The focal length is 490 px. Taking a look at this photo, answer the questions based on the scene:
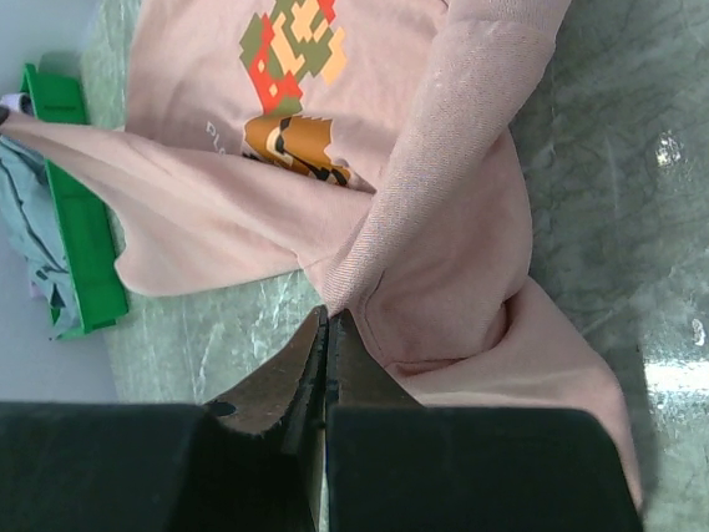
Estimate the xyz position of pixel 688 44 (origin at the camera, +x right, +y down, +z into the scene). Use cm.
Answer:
(10.7, -7.1, 15.5)

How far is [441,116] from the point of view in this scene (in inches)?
6.10

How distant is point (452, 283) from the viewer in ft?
0.58

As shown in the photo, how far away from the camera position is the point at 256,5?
1.067 ft

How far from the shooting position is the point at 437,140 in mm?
156

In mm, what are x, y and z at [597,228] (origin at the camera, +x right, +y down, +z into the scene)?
(93, -14, 187)

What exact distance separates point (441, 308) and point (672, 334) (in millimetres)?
82

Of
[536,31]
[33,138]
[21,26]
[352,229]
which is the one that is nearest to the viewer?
[536,31]

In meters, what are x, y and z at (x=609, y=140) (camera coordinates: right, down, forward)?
(0.093, -0.046, 0.178)

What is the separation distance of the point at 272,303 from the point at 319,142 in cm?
14.5

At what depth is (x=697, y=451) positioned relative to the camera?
0.576ft

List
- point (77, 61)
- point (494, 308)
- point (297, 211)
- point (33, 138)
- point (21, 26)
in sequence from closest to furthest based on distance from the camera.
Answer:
point (494, 308) → point (297, 211) → point (33, 138) → point (21, 26) → point (77, 61)

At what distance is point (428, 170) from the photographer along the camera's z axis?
15.9 cm

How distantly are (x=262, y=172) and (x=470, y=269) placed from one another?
184 millimetres

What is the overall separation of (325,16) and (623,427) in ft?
0.82

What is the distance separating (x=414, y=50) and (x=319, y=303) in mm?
170

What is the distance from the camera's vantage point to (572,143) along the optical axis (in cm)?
18.8

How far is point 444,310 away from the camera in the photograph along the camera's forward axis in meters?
0.18

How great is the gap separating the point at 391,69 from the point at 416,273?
0.12 metres

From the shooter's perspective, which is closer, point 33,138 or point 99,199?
point 33,138

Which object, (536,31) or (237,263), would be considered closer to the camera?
(536,31)

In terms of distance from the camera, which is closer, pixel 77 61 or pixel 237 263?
pixel 237 263

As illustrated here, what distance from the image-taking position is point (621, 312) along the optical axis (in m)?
0.19
